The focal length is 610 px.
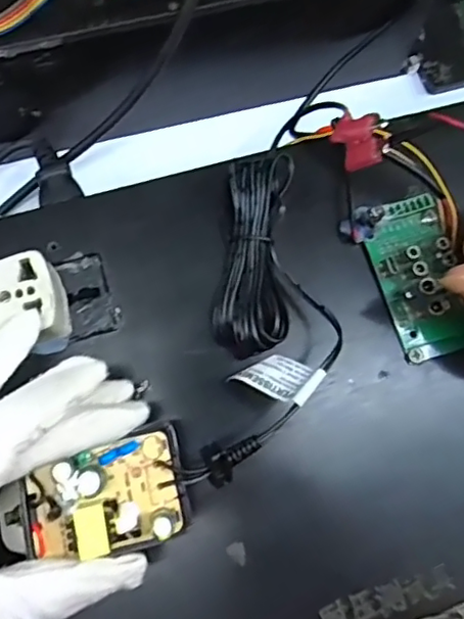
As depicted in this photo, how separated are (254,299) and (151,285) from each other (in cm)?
6.9

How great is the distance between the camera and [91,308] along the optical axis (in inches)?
11.58

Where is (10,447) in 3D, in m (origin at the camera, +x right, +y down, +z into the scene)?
(-0.071, 0.044, 0.200)

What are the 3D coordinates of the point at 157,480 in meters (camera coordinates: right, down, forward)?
(-0.027, 0.061, 0.230)

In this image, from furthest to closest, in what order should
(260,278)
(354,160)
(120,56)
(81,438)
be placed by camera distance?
(120,56)
(260,278)
(354,160)
(81,438)

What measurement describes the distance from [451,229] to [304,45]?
0.507ft

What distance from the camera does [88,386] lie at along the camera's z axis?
8.30 inches

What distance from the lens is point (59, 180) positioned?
1.079 ft

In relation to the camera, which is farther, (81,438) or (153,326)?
(153,326)

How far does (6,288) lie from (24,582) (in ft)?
0.377

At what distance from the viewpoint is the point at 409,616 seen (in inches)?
11.01

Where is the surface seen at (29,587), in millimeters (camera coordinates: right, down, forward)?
(-67, 90, 211)

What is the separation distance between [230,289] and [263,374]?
1.71 inches

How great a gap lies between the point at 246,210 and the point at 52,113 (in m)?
0.139

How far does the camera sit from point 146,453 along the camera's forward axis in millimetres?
230

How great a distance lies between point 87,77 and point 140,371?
16.7 cm

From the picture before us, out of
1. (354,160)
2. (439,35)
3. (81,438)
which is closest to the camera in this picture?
(81,438)

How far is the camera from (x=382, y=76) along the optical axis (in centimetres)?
38.5

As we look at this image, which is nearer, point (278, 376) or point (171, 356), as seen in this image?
point (278, 376)

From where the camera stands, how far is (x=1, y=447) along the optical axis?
0.200 metres

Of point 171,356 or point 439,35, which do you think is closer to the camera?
point 171,356

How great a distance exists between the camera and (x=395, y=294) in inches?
11.99

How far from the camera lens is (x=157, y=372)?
330mm
